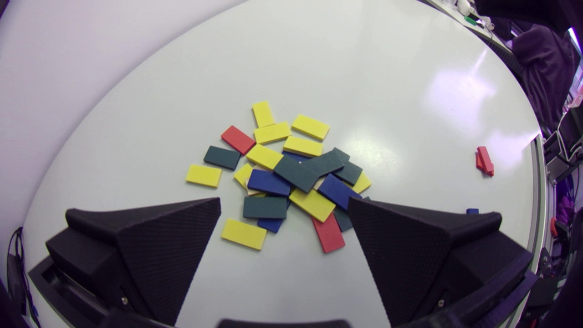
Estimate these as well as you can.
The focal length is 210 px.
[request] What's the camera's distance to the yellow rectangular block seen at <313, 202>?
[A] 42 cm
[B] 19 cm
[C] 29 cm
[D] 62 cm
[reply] B
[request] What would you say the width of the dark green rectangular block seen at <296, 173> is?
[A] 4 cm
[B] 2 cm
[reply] B
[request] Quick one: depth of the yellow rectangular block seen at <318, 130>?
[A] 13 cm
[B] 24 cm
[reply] B
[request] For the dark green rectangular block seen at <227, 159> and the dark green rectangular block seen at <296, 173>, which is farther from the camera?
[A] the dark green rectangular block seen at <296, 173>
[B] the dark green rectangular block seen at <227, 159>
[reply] B
